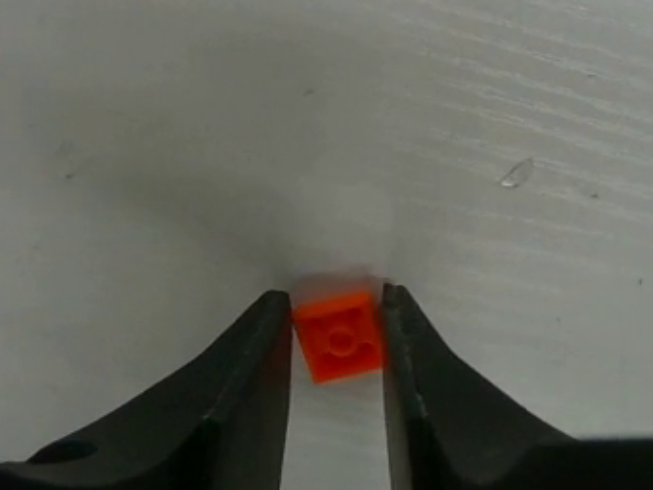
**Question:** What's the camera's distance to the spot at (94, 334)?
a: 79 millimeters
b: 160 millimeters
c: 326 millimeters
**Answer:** b

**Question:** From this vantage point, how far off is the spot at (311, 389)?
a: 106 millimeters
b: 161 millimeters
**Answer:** b

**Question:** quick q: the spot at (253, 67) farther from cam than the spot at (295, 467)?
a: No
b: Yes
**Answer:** a

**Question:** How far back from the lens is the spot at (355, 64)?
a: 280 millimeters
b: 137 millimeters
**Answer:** b

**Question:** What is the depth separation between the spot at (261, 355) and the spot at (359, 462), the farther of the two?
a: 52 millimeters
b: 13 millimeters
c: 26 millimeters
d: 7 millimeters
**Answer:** a

